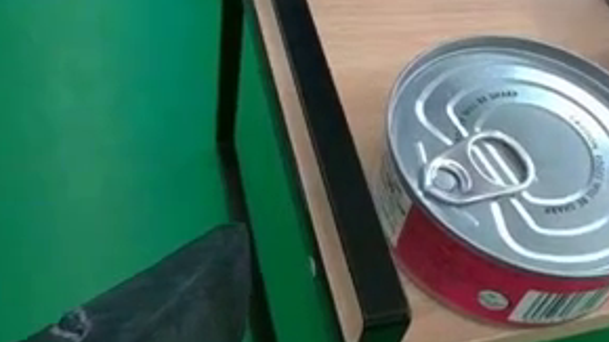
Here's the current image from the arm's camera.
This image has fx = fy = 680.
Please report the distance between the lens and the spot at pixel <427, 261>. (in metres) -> about 0.176 m
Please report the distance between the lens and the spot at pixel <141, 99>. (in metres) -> about 0.416 m
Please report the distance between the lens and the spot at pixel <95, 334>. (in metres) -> about 0.073 m
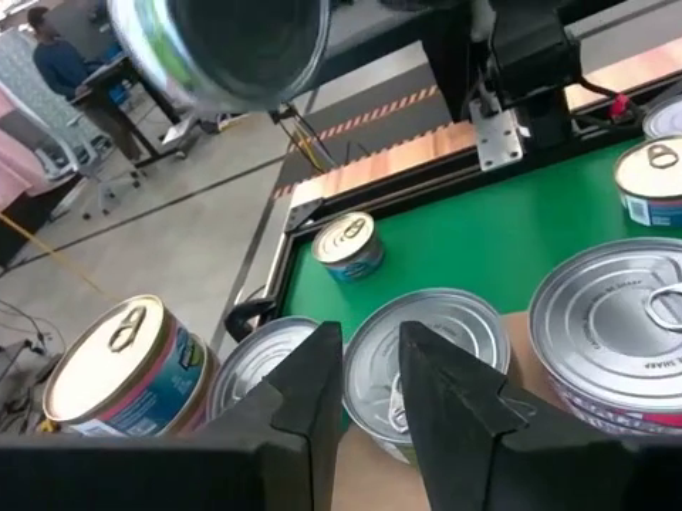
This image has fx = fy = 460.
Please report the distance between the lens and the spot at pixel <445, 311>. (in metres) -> about 0.233 m
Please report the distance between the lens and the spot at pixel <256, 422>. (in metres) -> about 0.060 m
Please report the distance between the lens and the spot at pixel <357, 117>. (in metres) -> about 2.859 m
